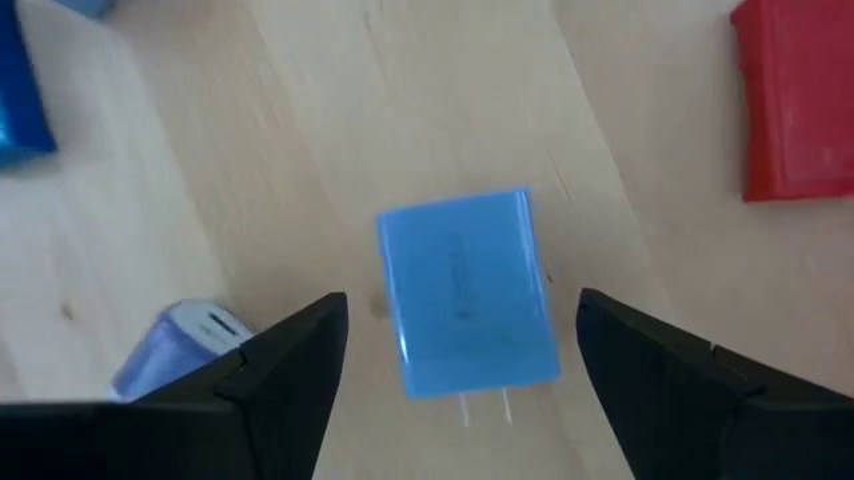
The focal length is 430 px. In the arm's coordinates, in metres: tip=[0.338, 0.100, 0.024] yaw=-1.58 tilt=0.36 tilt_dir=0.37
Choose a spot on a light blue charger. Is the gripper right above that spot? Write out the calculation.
Light blue charger: pixel (466, 290)
Where the gripper would land: (468, 308)
Offset right in the image ~ 0.000 m
Offset up in the image ~ 0.005 m
Image right, in the arm's axes = (cos(yaw), sin(yaw)) = (cos(-1.58), sin(-1.58)) = (-0.009, -1.000)
Image up, in the arm's axes = (-sin(yaw), cos(yaw)) = (1.000, -0.009)
Move = offset right * image right + offset up * image up = 0.000 * (-0.009, -1.000) + 0.005 * (1.000, -0.009) = (0.005, 0.000) m
New position = tip + move = (0.338, 0.100) + (0.005, 0.000) = (0.343, 0.100) m
Length of the move = sqrt(0.005**2 + 0.000**2) = 0.005 m
Lined up (within 0.02 m)? 0.005 < 0.02, so yes
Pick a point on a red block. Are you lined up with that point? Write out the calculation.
Red block: pixel (798, 114)
Where the gripper would land: (468, 308)
Offset right in the image ~ 0.091 m
Offset up in the image ~ 0.053 m
Image right, in the arm's axes = (cos(yaw), sin(yaw)) = (cos(-1.58), sin(-1.58)) = (-0.009, -1.000)
Image up, in the arm's axes = (-sin(yaw), cos(yaw)) = (1.000, -0.009)
Move = offset right * image right + offset up * image up = 0.091 * (-0.009, -1.000) + 0.053 * (1.000, -0.009) = (0.052, -0.091) m
New position = tip + move = (0.338, 0.100) + (0.052, -0.091) = (0.390, 0.009) m
Length of the move = sqrt(0.052**2 + (-0.091)**2) = 0.105 m
Lined up (within 0.02 m)? 0.105 >= 0.02, so no
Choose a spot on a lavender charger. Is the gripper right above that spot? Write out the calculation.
Lavender charger: pixel (175, 350)
Where the gripper would land: (468, 308)
Offset right in the image ~ -0.084 m
Offset up in the image ~ -0.014 m
Image right, in the arm's axes = (cos(yaw), sin(yaw)) = (cos(-1.58), sin(-1.58)) = (-0.009, -1.000)
Image up, in the arm's axes = (-sin(yaw), cos(yaw)) = (1.000, -0.009)
Move = offset right * image right + offset up * image up = -0.084 * (-0.009, -1.000) + (-0.014) * (1.000, -0.009) = (-0.013, 0.084) m
New position = tip + move = (0.338, 0.100) + (-0.013, 0.084) = (0.325, 0.184) m
Length of the move = sqrt((-0.013)**2 + 0.084**2) = 0.085 m
Lined up (within 0.02 m)? 0.085 >= 0.02, so no
